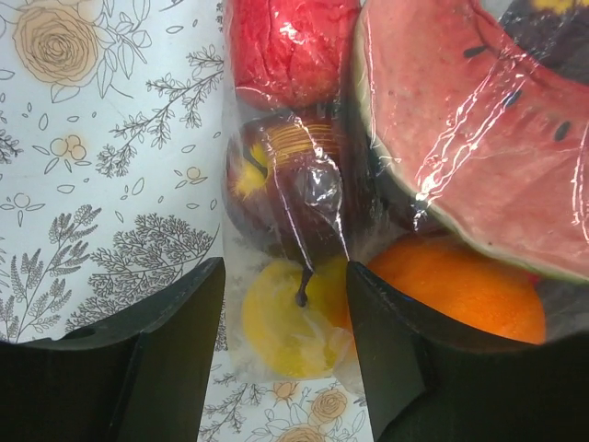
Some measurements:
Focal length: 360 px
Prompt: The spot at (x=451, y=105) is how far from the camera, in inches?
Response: The depth is 4.6 in.

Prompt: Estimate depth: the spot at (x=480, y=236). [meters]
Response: About 0.111 m.

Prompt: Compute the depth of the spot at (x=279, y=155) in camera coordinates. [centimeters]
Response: 14.1 cm, roughly.

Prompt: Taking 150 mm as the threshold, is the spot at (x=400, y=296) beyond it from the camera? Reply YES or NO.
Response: NO

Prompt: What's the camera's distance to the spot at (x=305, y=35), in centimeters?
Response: 13.2 cm.

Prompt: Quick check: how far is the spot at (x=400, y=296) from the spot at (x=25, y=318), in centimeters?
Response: roughly 22.2 cm

